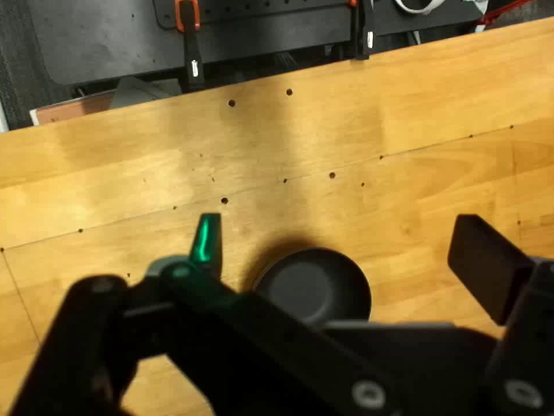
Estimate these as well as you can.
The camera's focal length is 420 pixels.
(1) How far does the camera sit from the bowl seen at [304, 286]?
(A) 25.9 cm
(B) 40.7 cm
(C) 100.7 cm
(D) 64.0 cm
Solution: D
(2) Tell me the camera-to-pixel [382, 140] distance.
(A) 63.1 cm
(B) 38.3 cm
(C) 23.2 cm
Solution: A
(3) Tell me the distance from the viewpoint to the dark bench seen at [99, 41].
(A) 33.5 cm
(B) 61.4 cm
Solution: B
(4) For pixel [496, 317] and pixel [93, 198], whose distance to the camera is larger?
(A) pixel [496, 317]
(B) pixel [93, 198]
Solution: B
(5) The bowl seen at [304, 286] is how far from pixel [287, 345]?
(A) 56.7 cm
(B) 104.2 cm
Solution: A
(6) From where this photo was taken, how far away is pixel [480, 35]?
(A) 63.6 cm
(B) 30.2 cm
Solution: A
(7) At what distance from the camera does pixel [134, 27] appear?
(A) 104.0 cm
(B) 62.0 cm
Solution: B
